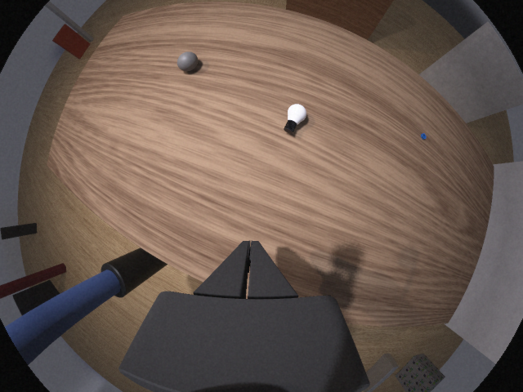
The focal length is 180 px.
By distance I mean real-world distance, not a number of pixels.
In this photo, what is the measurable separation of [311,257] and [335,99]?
28.8 centimetres

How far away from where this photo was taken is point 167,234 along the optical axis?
0.294m

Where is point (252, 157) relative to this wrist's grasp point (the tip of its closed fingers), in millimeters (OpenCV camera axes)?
(-4, -113, 113)

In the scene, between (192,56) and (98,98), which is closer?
(192,56)

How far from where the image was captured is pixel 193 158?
290 millimetres

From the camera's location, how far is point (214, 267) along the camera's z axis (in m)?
0.293

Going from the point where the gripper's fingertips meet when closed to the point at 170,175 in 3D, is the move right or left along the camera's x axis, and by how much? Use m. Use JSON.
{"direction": "left", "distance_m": 0.152}

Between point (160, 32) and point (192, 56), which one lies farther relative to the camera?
point (160, 32)

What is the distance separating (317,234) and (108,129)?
1.660 ft

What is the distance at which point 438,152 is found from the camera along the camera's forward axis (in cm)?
27.6

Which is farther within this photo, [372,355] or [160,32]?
[372,355]

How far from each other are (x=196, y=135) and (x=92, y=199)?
1.047 ft

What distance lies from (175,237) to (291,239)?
0.673ft

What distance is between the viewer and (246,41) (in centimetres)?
28.3

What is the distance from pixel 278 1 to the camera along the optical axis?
90.2 cm

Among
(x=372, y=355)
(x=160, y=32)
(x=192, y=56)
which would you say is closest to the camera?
(x=192, y=56)

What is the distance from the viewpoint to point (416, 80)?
272 mm

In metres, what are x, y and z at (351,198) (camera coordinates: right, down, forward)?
(0.156, 0.004, 0.284)

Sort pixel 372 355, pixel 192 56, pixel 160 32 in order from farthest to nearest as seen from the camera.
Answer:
1. pixel 372 355
2. pixel 160 32
3. pixel 192 56

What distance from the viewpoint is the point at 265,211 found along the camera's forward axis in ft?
0.946

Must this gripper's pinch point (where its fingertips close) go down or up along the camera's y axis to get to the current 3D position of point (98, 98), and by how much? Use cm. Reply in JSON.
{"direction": "up", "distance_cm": 31.8}

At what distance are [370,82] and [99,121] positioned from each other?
639 millimetres

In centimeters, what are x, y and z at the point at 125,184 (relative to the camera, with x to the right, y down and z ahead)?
(-27.9, -2.4, 29.4)

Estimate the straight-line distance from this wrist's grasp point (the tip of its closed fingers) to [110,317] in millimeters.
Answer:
2000

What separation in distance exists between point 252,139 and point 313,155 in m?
0.105

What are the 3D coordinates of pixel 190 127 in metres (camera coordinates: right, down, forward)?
(-0.127, -0.122, 0.289)

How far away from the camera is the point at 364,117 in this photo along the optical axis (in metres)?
0.281
